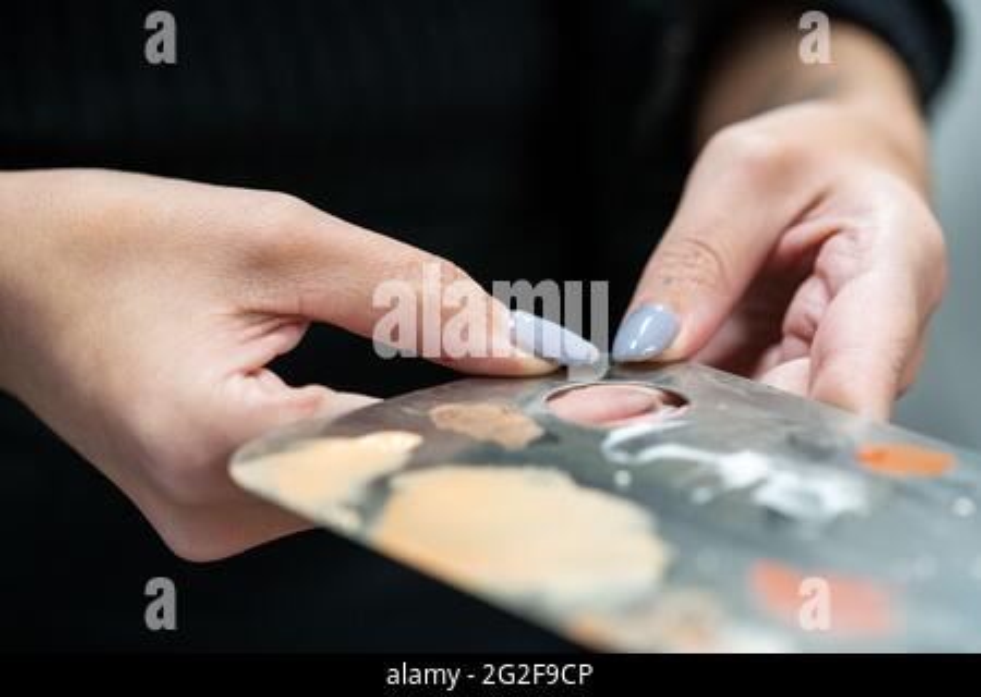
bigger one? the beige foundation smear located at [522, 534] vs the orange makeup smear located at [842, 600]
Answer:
The beige foundation smear
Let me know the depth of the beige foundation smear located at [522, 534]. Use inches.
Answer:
12.0 in
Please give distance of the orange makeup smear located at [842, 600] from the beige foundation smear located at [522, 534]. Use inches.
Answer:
2.3 in
